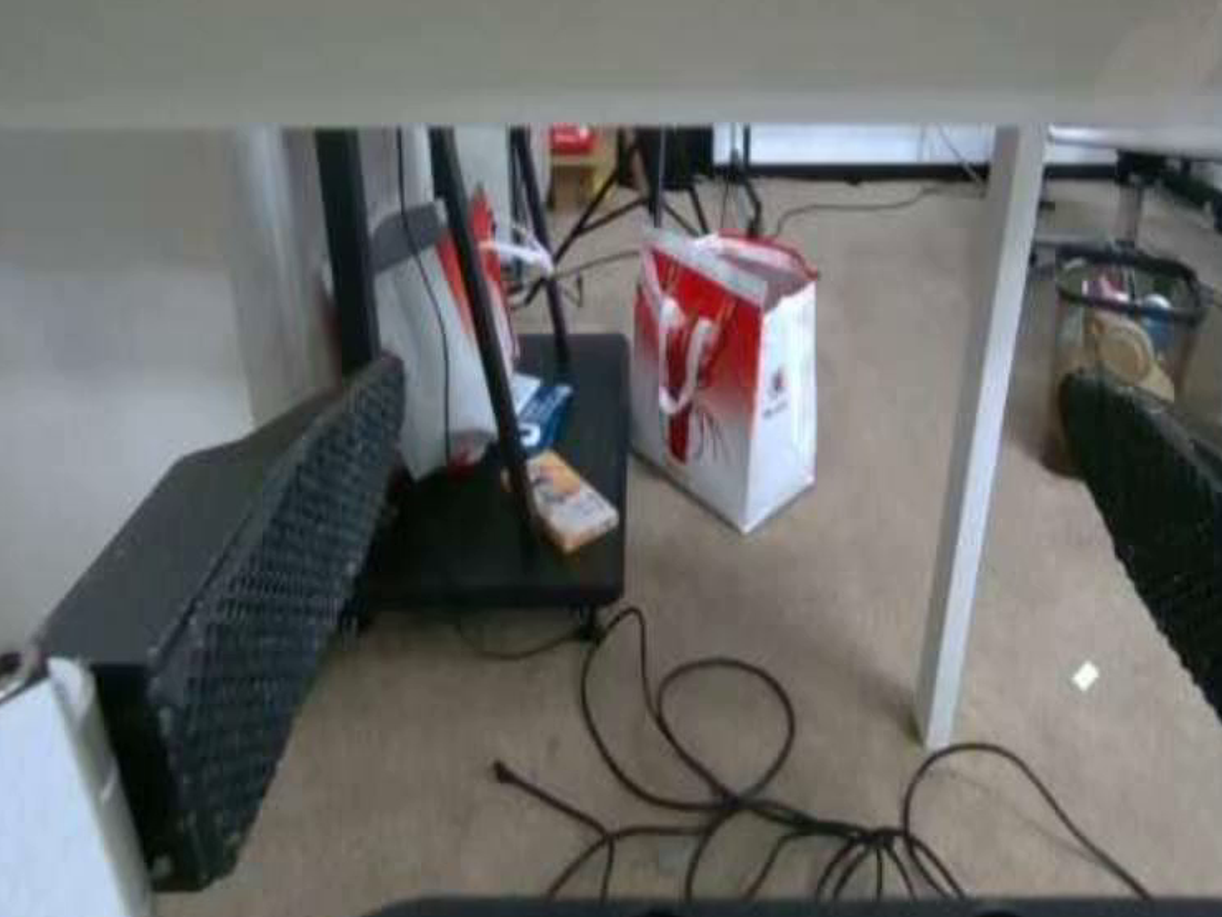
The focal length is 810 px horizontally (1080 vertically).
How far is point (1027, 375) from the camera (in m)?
1.769
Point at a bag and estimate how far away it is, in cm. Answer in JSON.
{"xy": [722, 327], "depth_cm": 125.8}
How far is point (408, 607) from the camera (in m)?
1.081
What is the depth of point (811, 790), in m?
0.931
